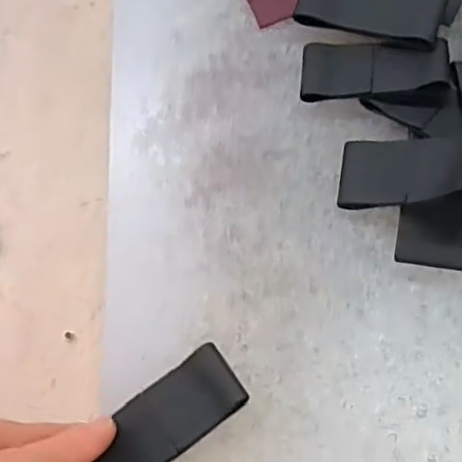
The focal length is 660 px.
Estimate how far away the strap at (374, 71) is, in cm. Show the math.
Endpoints: (301, 71), (449, 71)
True size ≈ 6.1 cm
Size in pixels = 449 - 301 = 148 px
Distance = focal length · true size / size in pixels = 660 · 6.1 / 148 = 27.2 cm
